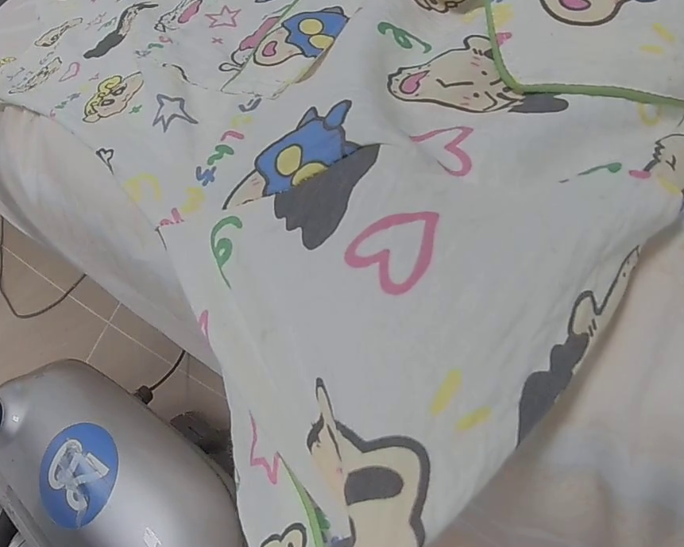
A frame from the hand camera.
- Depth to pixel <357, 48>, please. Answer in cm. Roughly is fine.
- The camera sees pixel <357, 48> at a depth of 15cm.
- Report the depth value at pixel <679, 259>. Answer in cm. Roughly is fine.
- Measured from the camera, pixel <679, 259> is 9cm away.
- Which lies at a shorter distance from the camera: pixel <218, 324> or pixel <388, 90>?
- Between pixel <218, 324> and pixel <388, 90>, the lens is nearest to pixel <218, 324>.
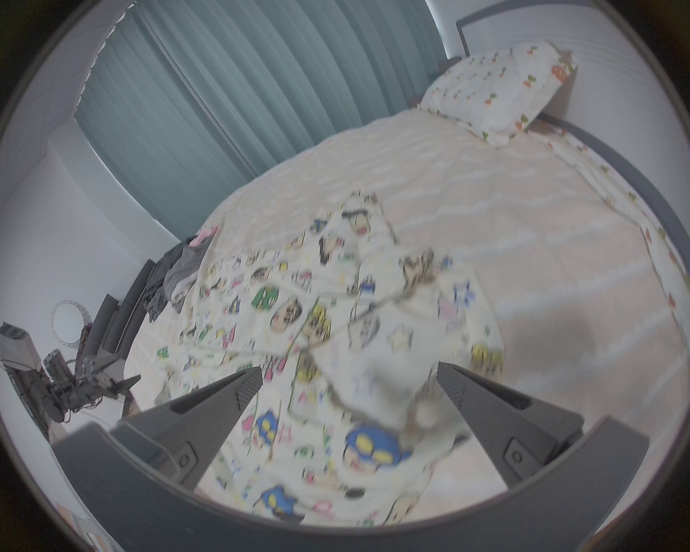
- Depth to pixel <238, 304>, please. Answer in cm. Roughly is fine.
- The camera sees pixel <238, 304> at a depth of 32cm.
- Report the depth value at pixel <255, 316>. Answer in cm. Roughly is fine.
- Measured from the camera, pixel <255, 316> is 27cm away.
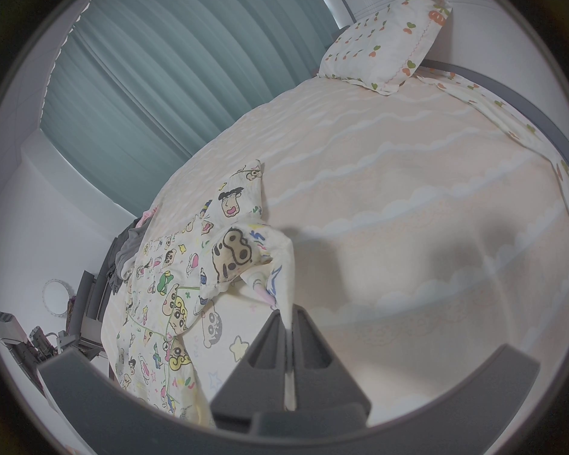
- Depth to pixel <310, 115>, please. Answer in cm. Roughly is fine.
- The camera sees pixel <310, 115> at a depth of 33cm.
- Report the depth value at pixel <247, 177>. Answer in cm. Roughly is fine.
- Measured from the camera, pixel <247, 177> is 25cm away.
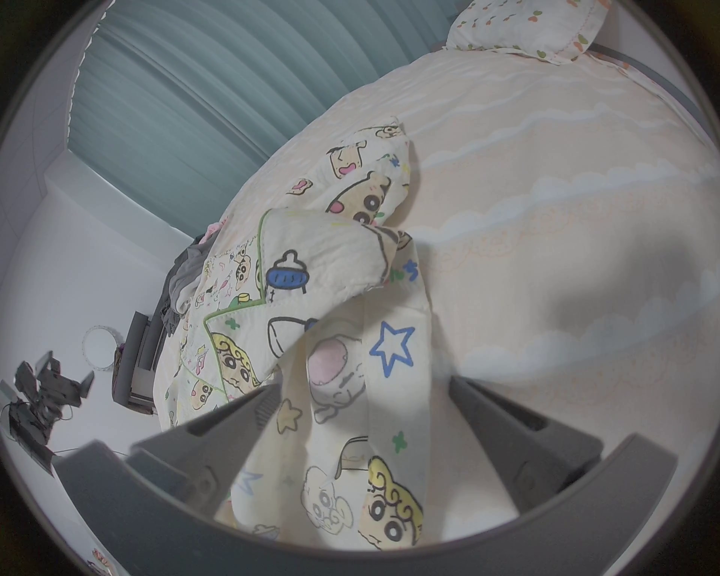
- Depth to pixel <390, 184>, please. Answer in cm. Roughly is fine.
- The camera sees pixel <390, 184> at a depth of 12cm.
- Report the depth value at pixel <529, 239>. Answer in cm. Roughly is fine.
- Measured from the camera, pixel <529, 239> is 7cm away.
